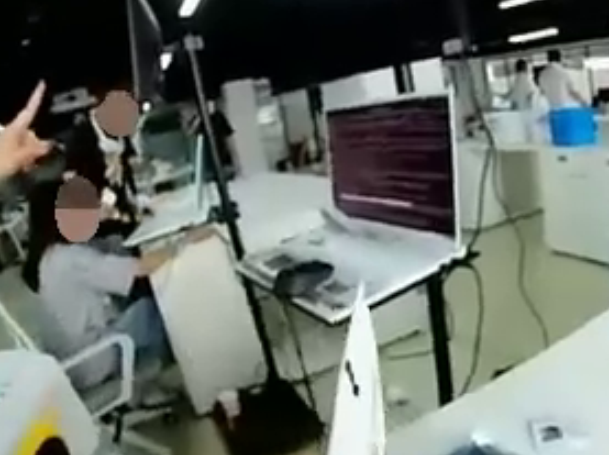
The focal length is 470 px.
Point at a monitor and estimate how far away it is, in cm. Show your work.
Location: (392, 146)
Endpoints: (388, 101), (395, 226)
Apparent size = √((395 - 388)² + (226 - 101)²) = 125 px
Real size ≈ 21.2 cm
Distance = focal length × real size / apparent size = 470 × 21.2 / 125 = 79.7 cm
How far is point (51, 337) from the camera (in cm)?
132.7
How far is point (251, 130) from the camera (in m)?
4.693
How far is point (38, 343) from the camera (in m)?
1.321
